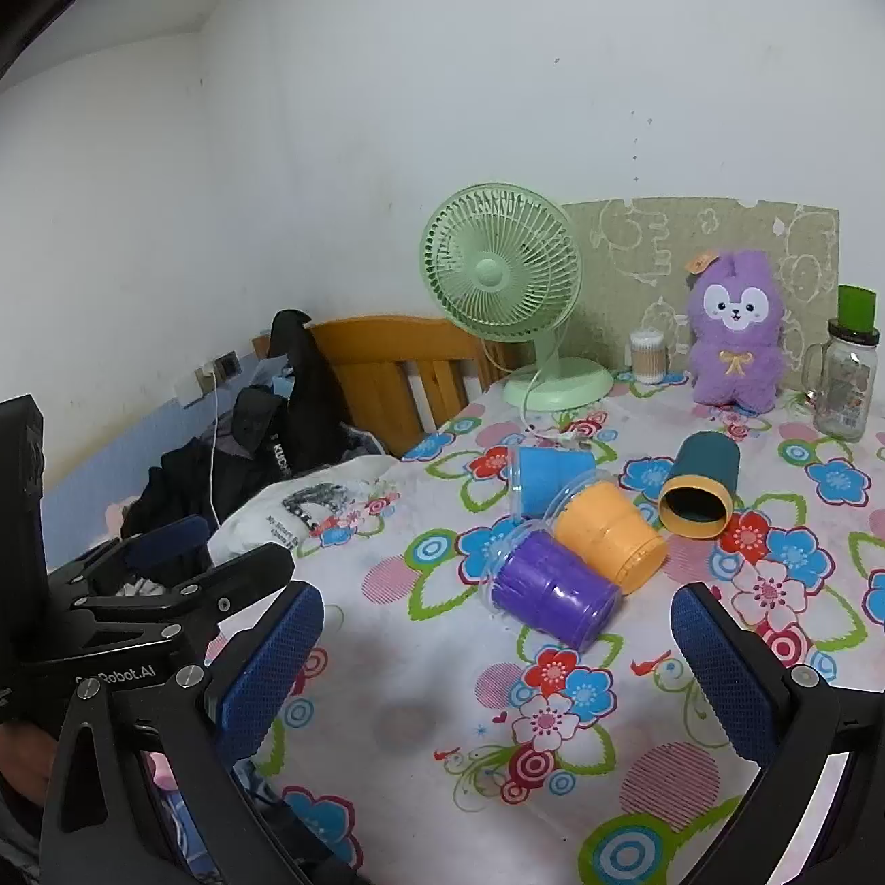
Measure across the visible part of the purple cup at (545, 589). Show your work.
True size ~ 5.8 cm
Endpoints: (520, 620), (576, 555)
Size in the image = sqrt((576 - 520)**2 + (620 - 555)**2) = 86 px
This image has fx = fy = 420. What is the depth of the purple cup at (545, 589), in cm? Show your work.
Depth = focal length * true size / size in the image = 420 * 5.8 / 86 = 28.3 cm
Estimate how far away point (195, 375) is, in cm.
107.9
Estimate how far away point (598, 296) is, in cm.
63.0
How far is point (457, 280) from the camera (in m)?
0.504
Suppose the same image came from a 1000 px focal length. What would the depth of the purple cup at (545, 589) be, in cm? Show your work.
Depth = focal length * true size / size in the image = 1000 * 5.8 / 86 = 67.4 cm
